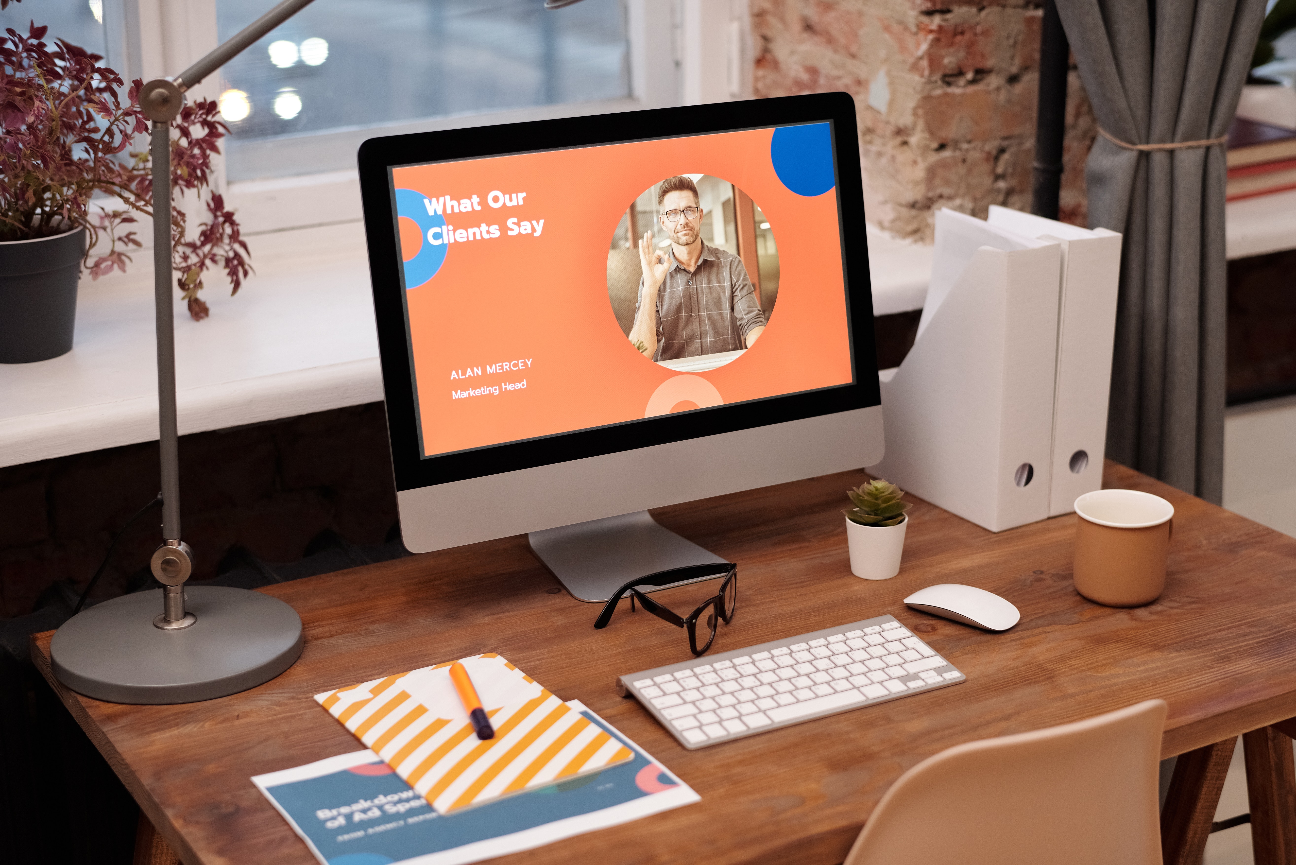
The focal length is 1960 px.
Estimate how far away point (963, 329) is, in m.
2.07
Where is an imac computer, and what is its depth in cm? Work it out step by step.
Pixel: (620, 323)
Endpoints: (386, 409), (861, 233)
Apparent size = sqrt((861 - 386)**2 + (409 - 233)**2) = 507 px
Physical size ~ 49.8 cm
Depth = focal length * physical size / apparent size = 1960 * 49.8 / 507 = 192.5 cm
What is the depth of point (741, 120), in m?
1.97
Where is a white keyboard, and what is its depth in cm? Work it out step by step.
Pixel: (788, 681)
Endpoints: (622, 694), (946, 660)
Apparent size = sqrt((946 - 622)**2 + (694 - 660)**2) = 326 px
Physical size ~ 29.5 cm
Depth = focal length * physical size / apparent size = 1960 * 29.5 / 326 = 177.4 cm
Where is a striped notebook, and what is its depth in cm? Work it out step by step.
Pixel: (452, 743)
Endpoints: (320, 704), (631, 756)
Apparent size = sqrt((631 - 320)**2 + (756 - 704)**2) = 315 px
Physical size ~ 27.3 cm
Depth = focal length * physical size / apparent size = 1960 * 27.3 / 315 = 169.9 cm
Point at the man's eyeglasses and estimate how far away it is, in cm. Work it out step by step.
Pixel: (697, 616)
Endpoints: (603, 607), (736, 601)
Apparent size = sqrt((736 - 603)**2 + (607 - 601)**2) = 133 px
Physical size ~ 12.9 cm
Depth = focal length * physical size / apparent size = 1960 * 12.9 / 133 = 190.1 cm
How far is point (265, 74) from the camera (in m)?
2.55
